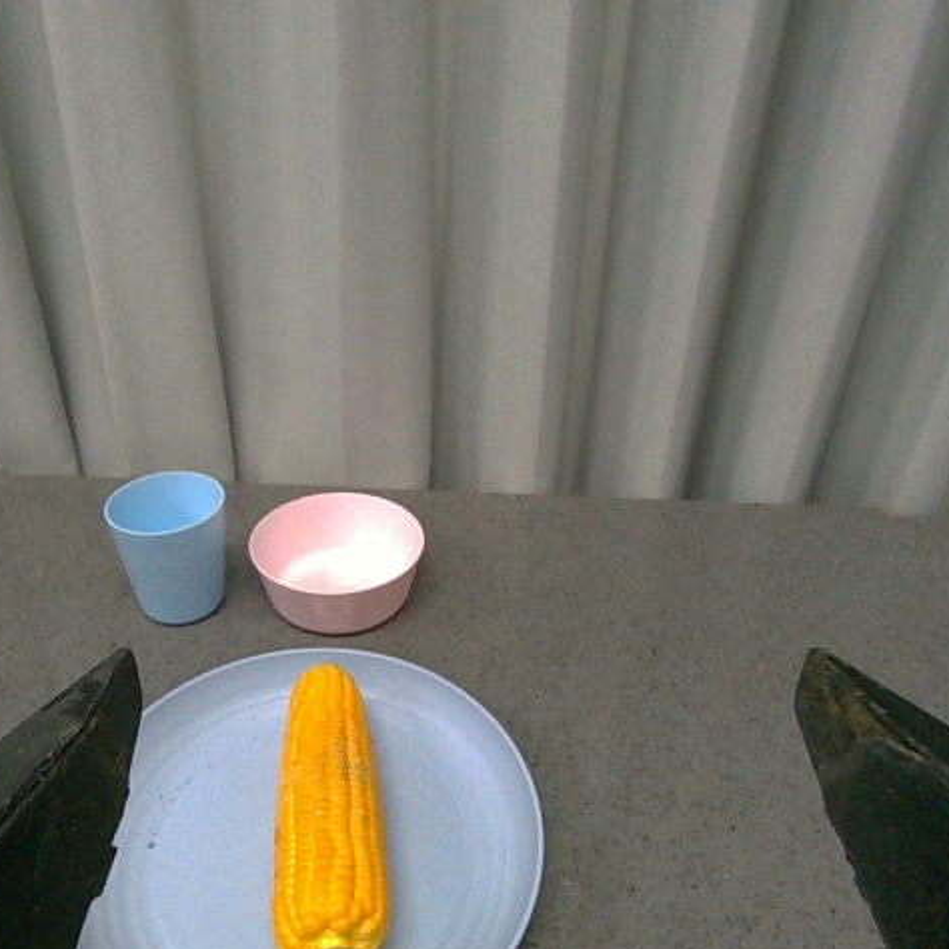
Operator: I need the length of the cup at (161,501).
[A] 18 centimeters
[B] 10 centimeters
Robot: B
